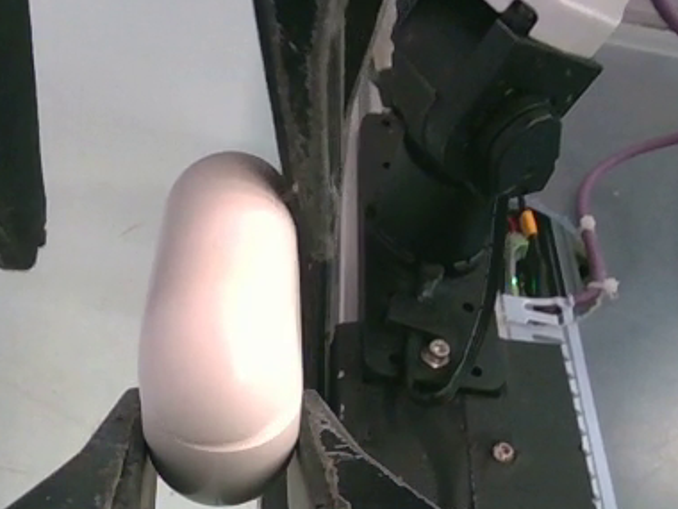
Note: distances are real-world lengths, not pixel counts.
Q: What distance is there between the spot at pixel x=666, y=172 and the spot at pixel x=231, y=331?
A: 498 millimeters
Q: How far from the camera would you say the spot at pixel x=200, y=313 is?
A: 110 millimeters
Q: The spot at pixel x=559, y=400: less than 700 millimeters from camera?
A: yes
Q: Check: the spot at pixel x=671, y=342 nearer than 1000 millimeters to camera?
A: yes
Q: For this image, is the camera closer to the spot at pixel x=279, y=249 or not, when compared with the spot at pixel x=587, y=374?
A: yes
